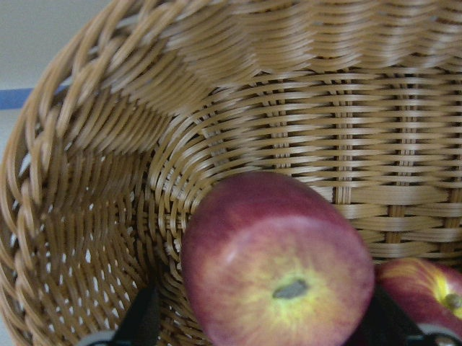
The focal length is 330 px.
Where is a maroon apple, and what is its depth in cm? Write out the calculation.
Pixel: (278, 268)
Opposite edges: (181, 258), (370, 258)
Apparent span = 370 − 181 = 189 px
Real span ≈ 7.4 cm
Distance = focal length × real span ÷ apparent span = 330 × 7.4 ÷ 189 = 12.9 cm
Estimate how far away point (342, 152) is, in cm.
17.9
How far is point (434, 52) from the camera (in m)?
0.161
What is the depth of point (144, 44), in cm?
10.9
